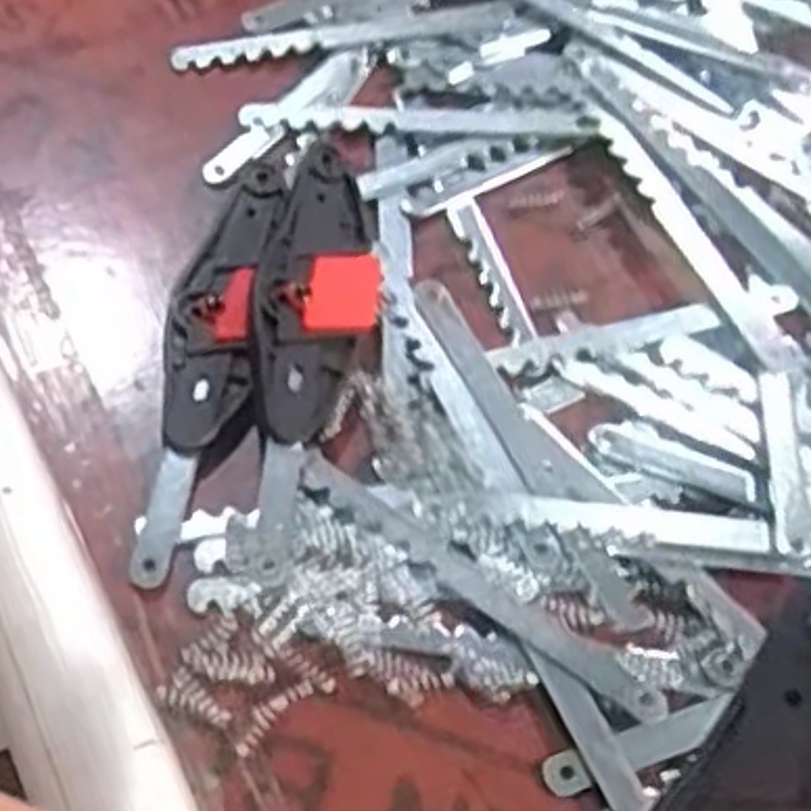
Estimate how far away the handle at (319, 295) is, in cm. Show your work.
Endpoints: (330, 146), (305, 449)
Real span ≈ 11.1 cm
Span in the image = √((330 - 305)² + (449 - 146)²) = 304 px
Focal length ≈ 1190 px
Distance from the camera = focal length · real span / span in the image = 1190 · 11.1 / 304 = 43.5 cm
